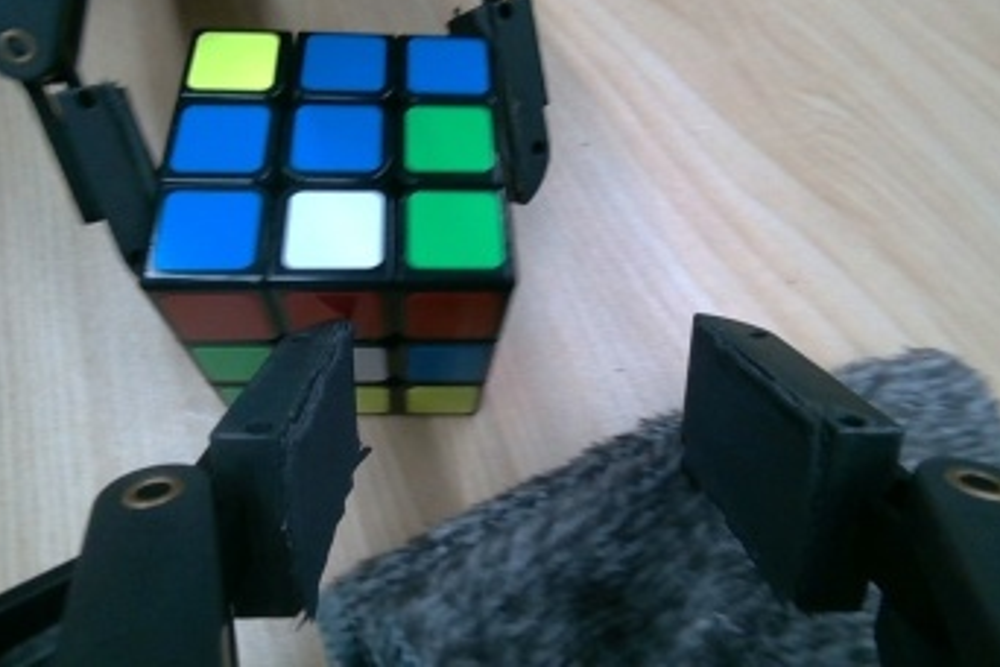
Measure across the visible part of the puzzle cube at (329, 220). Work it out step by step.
Actual size: about 4.5 cm
Opposite edges: (158, 215), (506, 227)
Apparent size = sqrt((506 - 158)^2 + (227 - 215)^2) = 348 px
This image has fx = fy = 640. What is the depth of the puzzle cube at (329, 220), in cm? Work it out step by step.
Distance from the camera = focal length * actual size / apparent size = 640 * 4.5 / 348 = 8.3 cm
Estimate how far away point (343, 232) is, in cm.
8.3
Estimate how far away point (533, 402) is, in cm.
14.7
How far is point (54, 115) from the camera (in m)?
0.104
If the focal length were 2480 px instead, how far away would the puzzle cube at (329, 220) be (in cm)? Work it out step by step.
Distance from the camera = focal length * actual size / apparent size = 2480 * 4.5 / 348 = 32.1 cm
